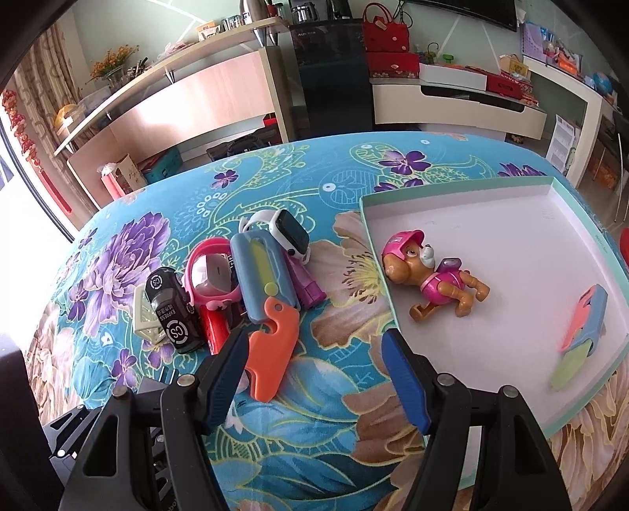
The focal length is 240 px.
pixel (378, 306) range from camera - 17.7 cm
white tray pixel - (511, 219)
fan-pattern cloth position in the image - No fan-pattern cloth in view
